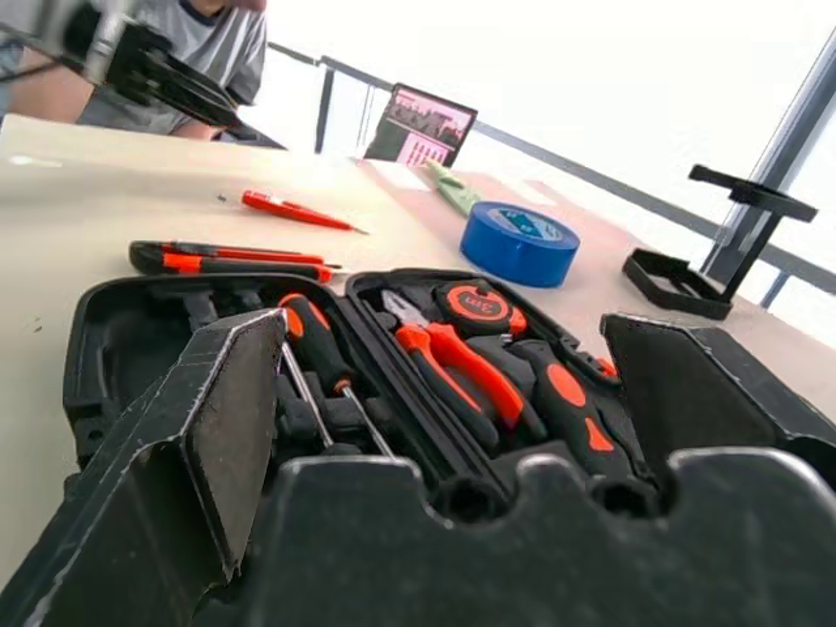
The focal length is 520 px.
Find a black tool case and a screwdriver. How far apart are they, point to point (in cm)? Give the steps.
Black tool case: pixel (207, 515), depth ≈ 6.4 cm
Screwdriver: pixel (308, 329), depth ≈ 29.6 cm
Gap across the image ≈ 3.8 cm
Depth gap = 29.6 - 6.4 = 23.2 cm
Straight-line distance = sqrt(gap across the image^2 + depth gap^2) = sqrt(3.8^2 + 23.2^2) = 23.5 cm
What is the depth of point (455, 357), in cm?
31.1
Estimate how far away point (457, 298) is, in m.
0.37
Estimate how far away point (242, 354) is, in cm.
7.7
